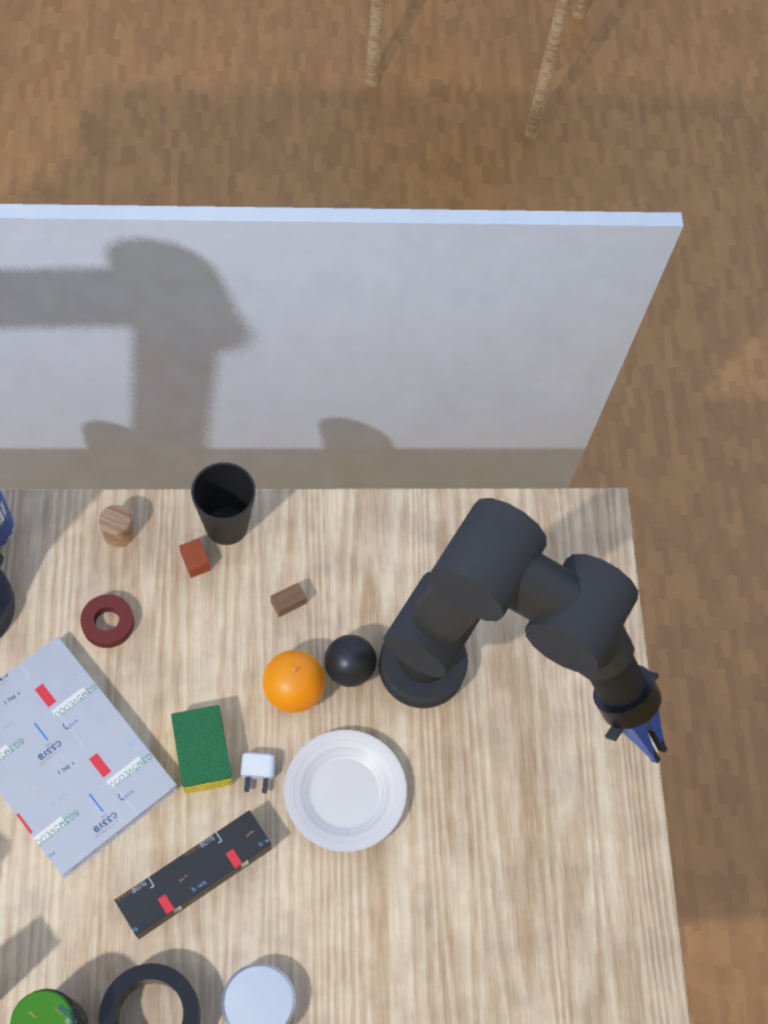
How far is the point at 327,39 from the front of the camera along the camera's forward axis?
3.137 meters

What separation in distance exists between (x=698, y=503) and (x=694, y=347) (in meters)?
0.360

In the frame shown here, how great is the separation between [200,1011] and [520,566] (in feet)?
2.168

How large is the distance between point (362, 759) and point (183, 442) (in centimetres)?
66.5

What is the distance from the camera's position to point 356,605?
180.1 cm

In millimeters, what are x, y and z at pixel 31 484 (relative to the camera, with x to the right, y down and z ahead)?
(-581, -45, 2260)

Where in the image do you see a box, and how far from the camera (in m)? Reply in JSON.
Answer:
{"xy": [193, 874], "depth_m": 1.607}

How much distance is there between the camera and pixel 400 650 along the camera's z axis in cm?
161.6

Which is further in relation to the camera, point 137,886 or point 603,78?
point 603,78

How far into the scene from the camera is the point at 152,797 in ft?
5.431

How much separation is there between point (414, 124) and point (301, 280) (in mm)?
1437

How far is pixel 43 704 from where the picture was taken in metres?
1.693

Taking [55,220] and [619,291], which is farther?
[619,291]

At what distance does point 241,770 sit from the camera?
168.0 centimetres

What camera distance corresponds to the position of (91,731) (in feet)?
5.523

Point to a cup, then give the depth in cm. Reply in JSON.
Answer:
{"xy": [224, 500], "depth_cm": 182.7}

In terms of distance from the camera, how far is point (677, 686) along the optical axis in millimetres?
2549

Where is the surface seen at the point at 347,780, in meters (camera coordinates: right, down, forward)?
(-0.045, 0.333, 1.700)

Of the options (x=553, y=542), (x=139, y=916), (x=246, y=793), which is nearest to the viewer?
(x=139, y=916)
